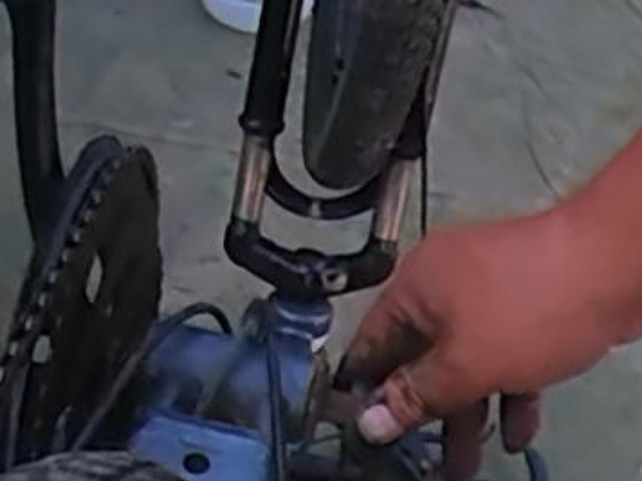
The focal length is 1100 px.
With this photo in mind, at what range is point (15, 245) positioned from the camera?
4.045 ft

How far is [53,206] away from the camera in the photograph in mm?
385

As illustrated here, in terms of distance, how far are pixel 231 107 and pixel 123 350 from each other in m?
1.325

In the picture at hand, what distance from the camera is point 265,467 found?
16.24 inches

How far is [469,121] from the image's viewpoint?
1550mm

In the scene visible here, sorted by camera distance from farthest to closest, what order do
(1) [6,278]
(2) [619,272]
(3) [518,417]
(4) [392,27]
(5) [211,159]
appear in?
1. (5) [211,159]
2. (1) [6,278]
3. (4) [392,27]
4. (3) [518,417]
5. (2) [619,272]

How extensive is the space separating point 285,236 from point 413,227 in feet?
0.360

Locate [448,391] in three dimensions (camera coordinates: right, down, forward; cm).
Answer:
(4.8, 5.7, 41.8)

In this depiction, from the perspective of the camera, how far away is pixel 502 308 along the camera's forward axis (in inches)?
15.53

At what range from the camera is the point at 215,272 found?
4.691 ft

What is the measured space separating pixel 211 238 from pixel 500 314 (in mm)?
1050

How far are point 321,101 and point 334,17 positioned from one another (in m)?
0.072

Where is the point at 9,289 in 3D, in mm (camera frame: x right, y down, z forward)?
(-366, 57, 1269)

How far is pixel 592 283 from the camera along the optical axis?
0.389m

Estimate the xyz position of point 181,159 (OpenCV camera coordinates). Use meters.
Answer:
(-0.198, -0.115, 1.547)

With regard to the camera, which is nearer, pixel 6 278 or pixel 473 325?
pixel 473 325

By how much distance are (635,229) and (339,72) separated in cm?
60.8

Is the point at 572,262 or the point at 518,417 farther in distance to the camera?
the point at 518,417

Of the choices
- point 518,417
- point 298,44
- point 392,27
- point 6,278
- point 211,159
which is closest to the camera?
point 518,417

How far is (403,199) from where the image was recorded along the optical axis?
90.9cm

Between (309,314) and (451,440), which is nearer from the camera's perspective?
(451,440)

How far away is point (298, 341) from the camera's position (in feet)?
3.066

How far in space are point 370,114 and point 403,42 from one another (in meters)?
0.060
